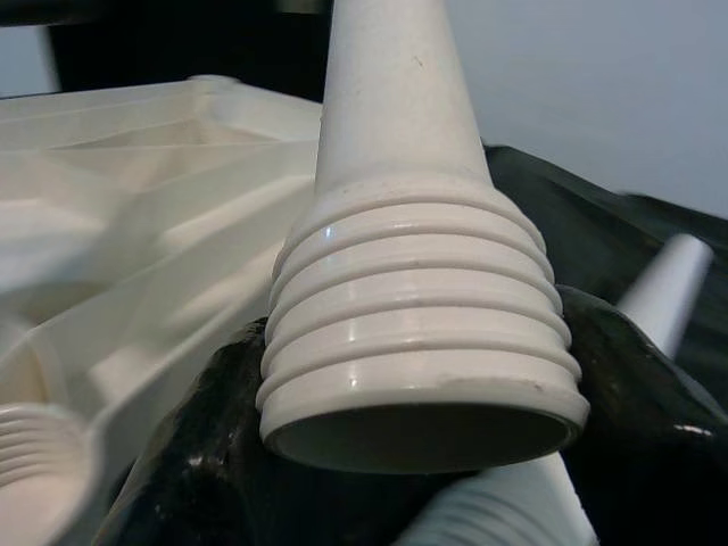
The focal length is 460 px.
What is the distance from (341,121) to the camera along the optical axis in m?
0.09

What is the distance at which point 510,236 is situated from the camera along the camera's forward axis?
6.8 cm

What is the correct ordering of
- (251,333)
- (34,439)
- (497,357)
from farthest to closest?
(34,439)
(251,333)
(497,357)

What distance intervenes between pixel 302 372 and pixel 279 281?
0.02 meters

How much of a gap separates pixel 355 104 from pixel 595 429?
0.232 feet

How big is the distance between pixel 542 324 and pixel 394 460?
3.3 cm

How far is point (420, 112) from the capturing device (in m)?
0.09

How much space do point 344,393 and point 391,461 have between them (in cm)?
2.8

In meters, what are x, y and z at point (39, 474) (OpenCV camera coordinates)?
(-0.099, 0.062, 0.140)

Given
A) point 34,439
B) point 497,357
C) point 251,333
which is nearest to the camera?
point 497,357

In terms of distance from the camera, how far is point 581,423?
0.205ft

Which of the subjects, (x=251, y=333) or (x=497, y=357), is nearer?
(x=497, y=357)

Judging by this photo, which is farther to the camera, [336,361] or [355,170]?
[355,170]

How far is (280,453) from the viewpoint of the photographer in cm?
6.8

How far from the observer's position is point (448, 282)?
6.0 cm

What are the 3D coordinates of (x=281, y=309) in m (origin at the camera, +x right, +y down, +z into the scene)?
(-0.012, 0.006, 0.069)

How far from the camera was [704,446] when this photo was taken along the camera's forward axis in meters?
0.05

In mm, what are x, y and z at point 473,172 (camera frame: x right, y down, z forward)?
(19, -17, 80)

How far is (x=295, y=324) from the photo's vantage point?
6.4cm

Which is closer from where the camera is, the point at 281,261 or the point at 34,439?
the point at 281,261

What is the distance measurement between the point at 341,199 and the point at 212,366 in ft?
0.11

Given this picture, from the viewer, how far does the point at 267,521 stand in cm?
6.5
